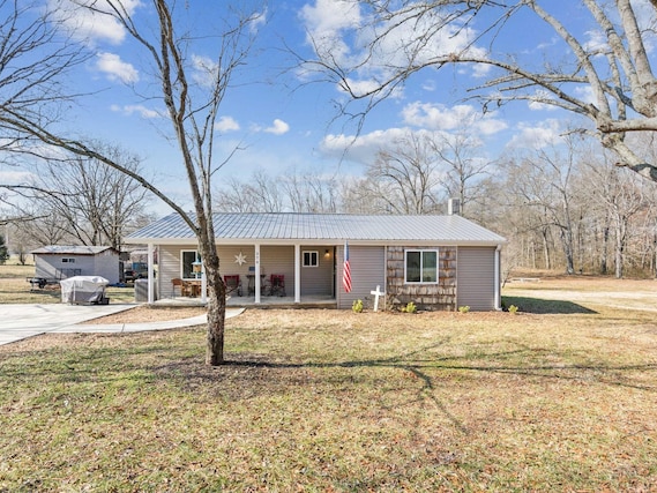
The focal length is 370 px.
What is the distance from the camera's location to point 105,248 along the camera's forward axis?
2047cm

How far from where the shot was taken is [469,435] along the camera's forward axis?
353 cm

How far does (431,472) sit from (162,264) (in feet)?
40.8

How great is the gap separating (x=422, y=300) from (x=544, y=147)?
27019 millimetres

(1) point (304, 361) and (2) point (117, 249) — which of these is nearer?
(1) point (304, 361)

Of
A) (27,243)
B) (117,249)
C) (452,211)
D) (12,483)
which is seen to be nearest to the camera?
(12,483)

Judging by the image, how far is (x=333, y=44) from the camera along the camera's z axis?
263 inches

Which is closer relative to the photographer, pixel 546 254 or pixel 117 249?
pixel 117 249

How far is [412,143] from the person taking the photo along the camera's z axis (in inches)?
1173

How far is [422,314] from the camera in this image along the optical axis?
36.6 feet

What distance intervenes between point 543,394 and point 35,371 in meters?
7.01

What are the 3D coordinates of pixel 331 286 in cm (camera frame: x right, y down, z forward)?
(14, 155, 1412)

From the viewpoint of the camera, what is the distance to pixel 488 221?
32.8 metres

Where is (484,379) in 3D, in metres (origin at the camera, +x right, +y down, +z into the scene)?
(2.20, 1.87, 5.16)

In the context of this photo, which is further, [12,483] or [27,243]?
[27,243]

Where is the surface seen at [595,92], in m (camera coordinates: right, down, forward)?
(5.37, -3.09, 7.35)

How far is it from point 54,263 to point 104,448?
2033 cm

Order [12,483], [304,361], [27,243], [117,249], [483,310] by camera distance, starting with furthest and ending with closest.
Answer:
[27,243]
[117,249]
[483,310]
[304,361]
[12,483]

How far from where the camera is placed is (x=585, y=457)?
3151 mm

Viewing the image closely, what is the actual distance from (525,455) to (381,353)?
11.3ft

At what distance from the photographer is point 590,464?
9.99 ft

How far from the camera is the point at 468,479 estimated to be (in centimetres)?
283

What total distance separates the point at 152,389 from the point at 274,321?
16.9ft
